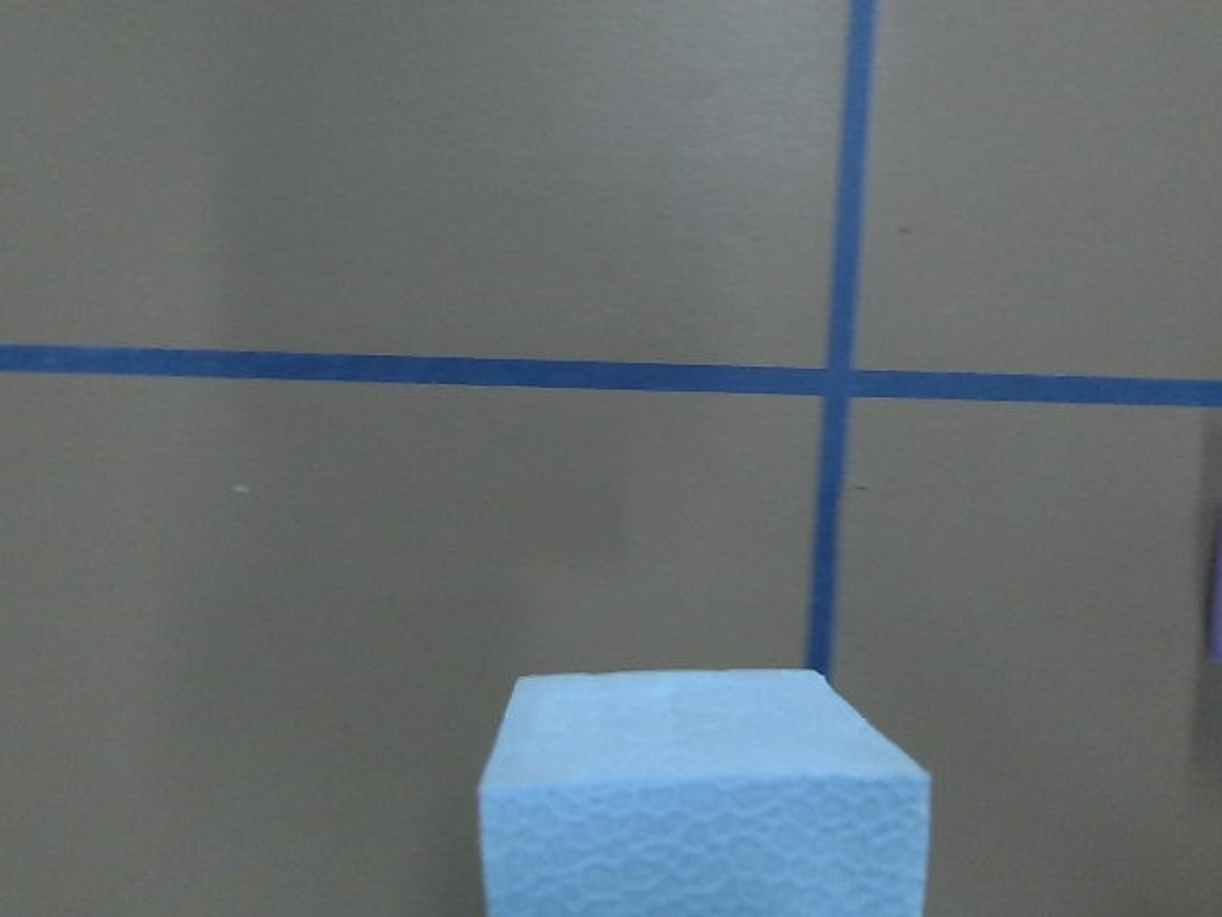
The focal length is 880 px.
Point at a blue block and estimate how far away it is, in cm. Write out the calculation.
Position in the image: (669, 793)
Endpoints: (480, 793), (928, 793)
Apparent size = 928 - 480 = 448 px
Physical size: about 7.7 cm
Depth = focal length * physical size / apparent size = 880 * 7.7 / 448 = 15.1 cm
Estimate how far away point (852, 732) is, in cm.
17.0
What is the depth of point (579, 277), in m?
0.320
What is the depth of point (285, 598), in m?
0.319
